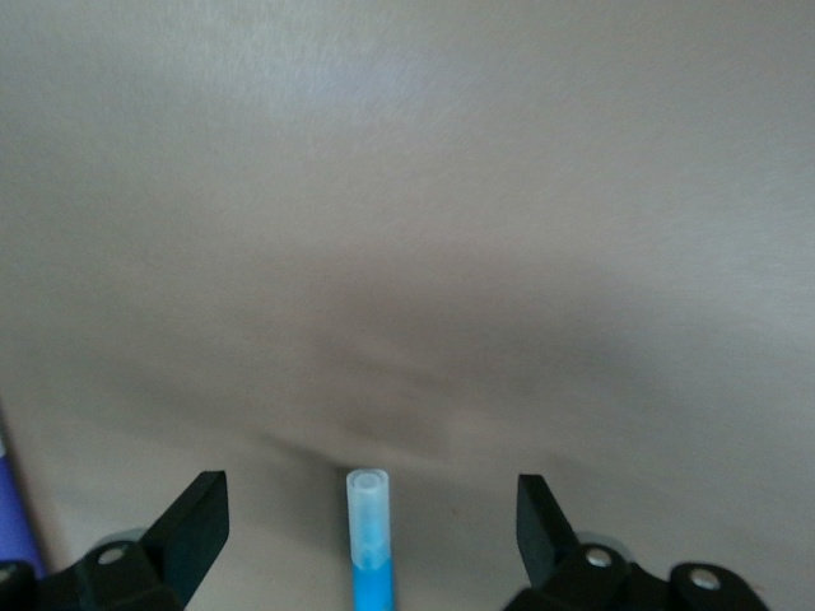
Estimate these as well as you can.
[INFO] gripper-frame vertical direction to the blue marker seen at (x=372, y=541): down
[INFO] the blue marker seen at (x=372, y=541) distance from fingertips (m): 0.036
